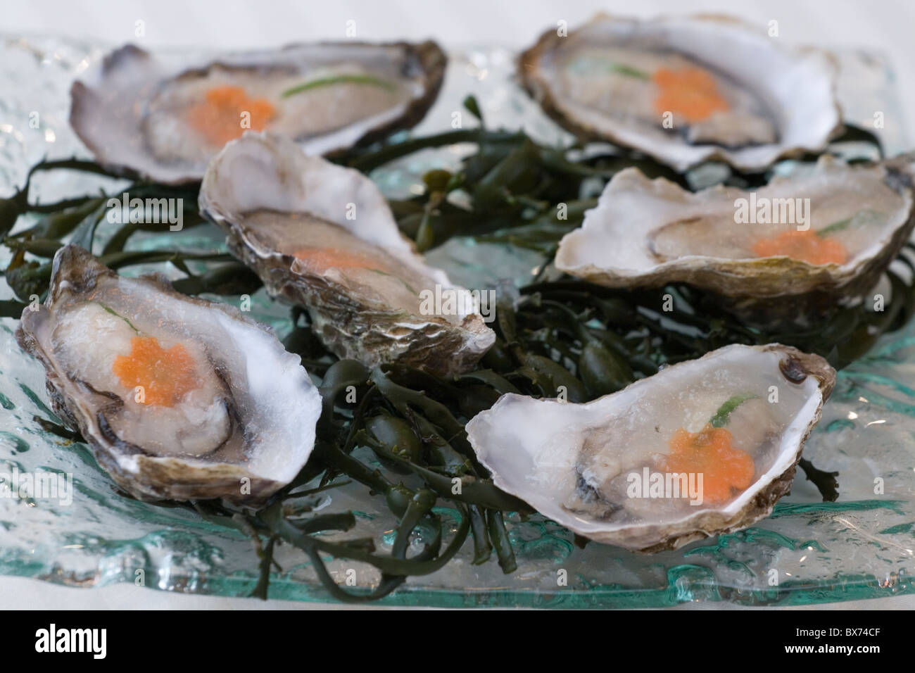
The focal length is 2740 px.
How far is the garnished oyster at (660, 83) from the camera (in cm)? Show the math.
Opposite edges: (522, 85), (835, 91)
True size ~ 9.5 cm
Apparent size = sqrt((835 - 522)**2 + (91 - 85)**2) = 313 px
Depth = focal length * true size / apparent size = 2740 * 9.5 / 313 = 83.2 cm
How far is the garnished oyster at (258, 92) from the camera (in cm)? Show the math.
Opposite edges: (69, 111), (431, 107)
True size ~ 10.6 cm
Apparent size = sqrt((431 - 69)**2 + (111 - 107)**2) = 362 px
Depth = focal length * true size / apparent size = 2740 * 10.6 / 362 = 80.2 cm
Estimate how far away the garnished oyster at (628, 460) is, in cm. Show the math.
Opposite edges: (475, 455), (837, 376)
True size ~ 9.4 cm
Apparent size = sqrt((837 - 475)**2 + (455 - 376)**2) = 371 px
Depth = focal length * true size / apparent size = 2740 * 9.4 / 371 = 69.4 cm
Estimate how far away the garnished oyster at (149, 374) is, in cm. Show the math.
Opposite edges: (15, 332), (314, 449)
True size ~ 8.1 cm
Apparent size = sqrt((314 - 15)**2 + (449 - 332)**2) = 321 px
Depth = focal length * true size / apparent size = 2740 * 8.1 / 321 = 69.1 cm
